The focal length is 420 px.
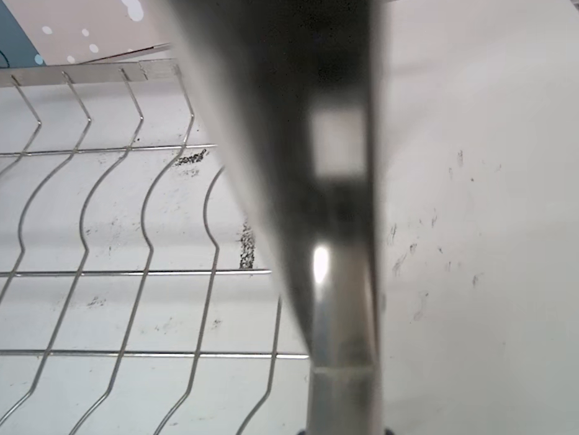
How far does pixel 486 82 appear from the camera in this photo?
0.305 meters

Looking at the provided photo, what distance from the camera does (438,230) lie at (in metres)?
0.249

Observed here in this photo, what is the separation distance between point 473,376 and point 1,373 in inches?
10.18

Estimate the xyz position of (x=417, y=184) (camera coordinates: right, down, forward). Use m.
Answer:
(0.087, -0.021, 0.270)

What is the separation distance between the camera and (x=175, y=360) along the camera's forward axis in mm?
238

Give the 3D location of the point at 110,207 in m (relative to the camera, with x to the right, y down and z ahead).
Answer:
(-0.120, -0.007, 0.310)

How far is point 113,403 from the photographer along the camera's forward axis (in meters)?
0.234

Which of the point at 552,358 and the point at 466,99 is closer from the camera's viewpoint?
the point at 552,358

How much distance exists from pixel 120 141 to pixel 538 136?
1.055 ft

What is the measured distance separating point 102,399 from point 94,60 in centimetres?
36.0

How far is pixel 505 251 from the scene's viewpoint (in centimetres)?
23.1

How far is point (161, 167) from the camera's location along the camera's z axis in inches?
12.84

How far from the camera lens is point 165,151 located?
0.340 m

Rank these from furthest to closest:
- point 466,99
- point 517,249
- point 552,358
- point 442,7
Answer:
point 442,7 → point 466,99 → point 517,249 → point 552,358

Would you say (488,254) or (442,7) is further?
(442,7)

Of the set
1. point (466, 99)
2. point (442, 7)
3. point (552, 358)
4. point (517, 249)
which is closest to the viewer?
point (552, 358)

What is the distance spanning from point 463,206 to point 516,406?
0.368 feet

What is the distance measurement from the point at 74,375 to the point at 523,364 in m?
0.239

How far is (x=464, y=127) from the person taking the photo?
0.943ft

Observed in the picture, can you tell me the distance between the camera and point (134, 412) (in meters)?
0.229

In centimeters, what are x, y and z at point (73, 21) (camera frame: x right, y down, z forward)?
(-21.1, -18.4, 45.0)

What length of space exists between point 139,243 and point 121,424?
0.101 metres
